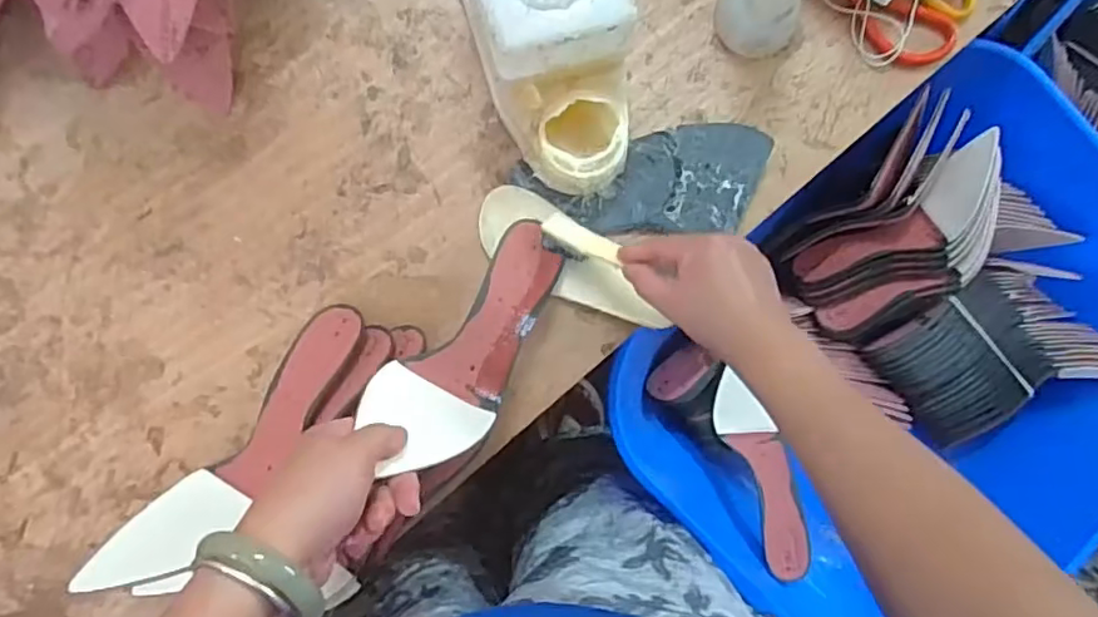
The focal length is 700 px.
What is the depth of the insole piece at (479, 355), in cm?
51.5
